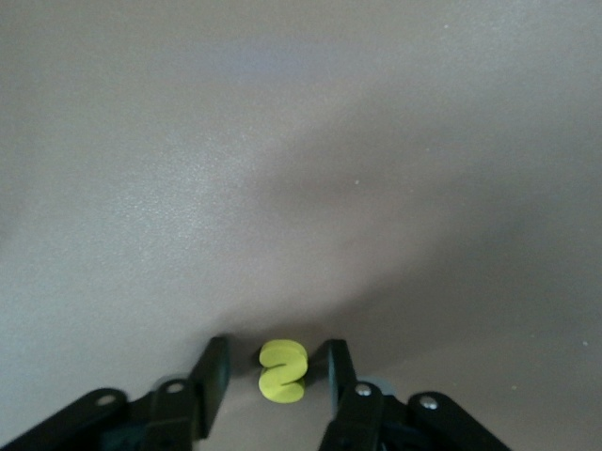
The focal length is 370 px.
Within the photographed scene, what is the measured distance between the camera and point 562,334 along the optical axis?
0.490 feet

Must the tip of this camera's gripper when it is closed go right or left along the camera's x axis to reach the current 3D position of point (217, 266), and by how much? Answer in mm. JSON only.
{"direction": "left", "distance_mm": 26}

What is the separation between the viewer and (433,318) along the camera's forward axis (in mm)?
152

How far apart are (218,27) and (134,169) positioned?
0.222 ft

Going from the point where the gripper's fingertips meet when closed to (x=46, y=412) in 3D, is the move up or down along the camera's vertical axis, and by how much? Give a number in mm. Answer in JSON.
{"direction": "down", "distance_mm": 26}

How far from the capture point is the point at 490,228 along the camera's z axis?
14.6 centimetres

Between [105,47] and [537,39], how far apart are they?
0.17 meters

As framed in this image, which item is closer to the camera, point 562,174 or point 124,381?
point 562,174

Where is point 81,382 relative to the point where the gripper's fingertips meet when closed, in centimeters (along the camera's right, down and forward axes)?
(-9.0, 1.1, 0.1)

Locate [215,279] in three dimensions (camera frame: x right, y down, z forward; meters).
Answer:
(-0.037, 0.023, 0.156)

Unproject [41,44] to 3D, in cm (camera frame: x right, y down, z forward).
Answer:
(-10.9, -7.6, 15.0)

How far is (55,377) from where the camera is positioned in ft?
0.54

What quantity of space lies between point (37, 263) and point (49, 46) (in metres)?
0.09

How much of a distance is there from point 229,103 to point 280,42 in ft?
0.10

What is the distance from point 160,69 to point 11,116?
69 millimetres

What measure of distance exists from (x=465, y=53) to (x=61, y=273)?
0.632 ft

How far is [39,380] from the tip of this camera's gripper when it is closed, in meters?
0.11

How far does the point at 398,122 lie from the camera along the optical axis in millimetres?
144

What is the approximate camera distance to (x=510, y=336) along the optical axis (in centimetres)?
15.1

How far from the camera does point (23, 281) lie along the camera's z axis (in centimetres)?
16.1

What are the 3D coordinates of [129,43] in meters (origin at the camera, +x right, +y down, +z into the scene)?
(-0.071, -0.075, 0.148)

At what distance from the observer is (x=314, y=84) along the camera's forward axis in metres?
0.14

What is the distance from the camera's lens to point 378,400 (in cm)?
11.0
